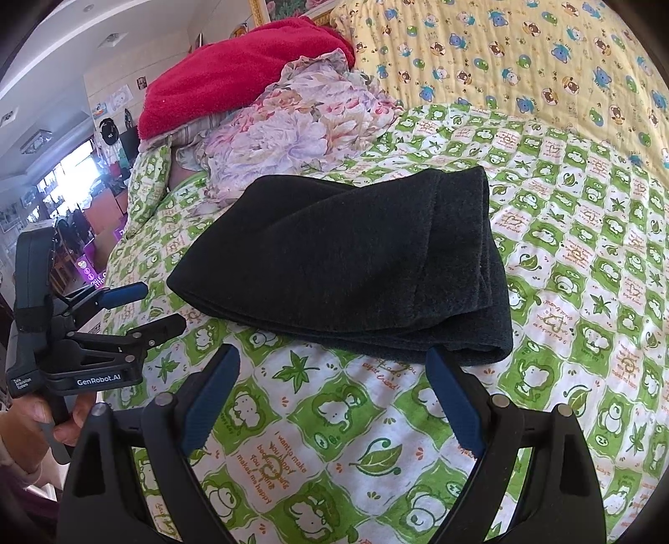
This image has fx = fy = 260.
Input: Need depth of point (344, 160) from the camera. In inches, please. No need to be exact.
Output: 16 inches
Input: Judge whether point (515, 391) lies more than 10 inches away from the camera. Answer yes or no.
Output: No
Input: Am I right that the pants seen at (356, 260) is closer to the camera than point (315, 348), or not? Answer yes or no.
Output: Yes
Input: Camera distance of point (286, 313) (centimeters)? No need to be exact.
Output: 15 centimeters
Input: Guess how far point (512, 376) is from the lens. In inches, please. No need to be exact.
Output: 5 inches
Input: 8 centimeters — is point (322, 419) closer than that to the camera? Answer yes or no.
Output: No
